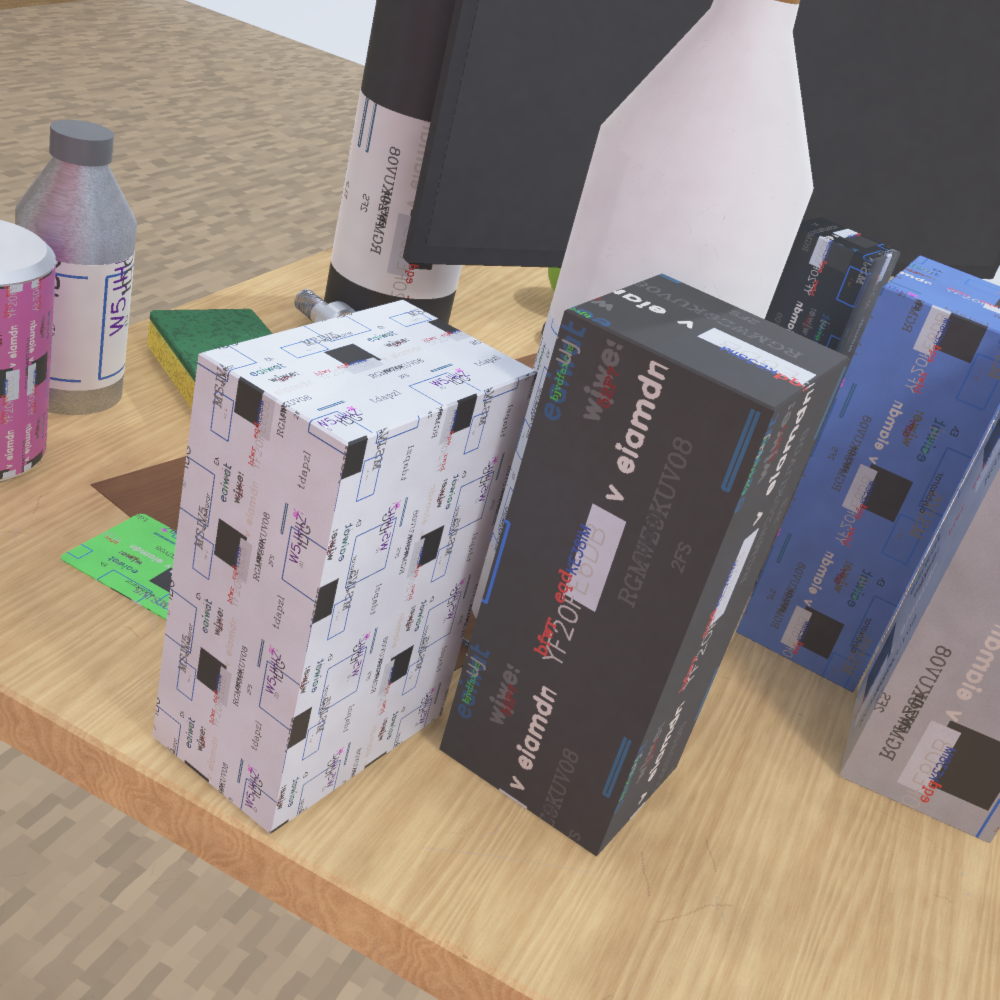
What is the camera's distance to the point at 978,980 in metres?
0.460

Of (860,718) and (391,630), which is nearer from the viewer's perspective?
(391,630)

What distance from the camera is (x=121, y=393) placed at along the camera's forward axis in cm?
67.4

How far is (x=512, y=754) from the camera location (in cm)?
47.4

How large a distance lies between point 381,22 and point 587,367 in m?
0.416

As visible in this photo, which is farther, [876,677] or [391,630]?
[876,677]

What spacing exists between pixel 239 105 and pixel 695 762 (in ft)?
14.801

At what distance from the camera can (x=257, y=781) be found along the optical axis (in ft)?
1.417

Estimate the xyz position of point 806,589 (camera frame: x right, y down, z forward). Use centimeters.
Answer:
(15.1, 4.4, 59.4)

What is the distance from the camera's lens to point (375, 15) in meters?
0.731

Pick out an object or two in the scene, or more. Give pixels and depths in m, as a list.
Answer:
- box [330, 547]: 0.374 m

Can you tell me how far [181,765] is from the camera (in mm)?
457

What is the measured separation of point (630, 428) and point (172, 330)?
0.395 meters

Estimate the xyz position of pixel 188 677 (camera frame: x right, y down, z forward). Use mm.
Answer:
(-113, 64, 438)

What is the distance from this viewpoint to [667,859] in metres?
0.475

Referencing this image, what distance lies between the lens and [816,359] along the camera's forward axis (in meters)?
0.412

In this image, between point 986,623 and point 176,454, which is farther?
point 176,454

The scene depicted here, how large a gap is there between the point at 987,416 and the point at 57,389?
461mm
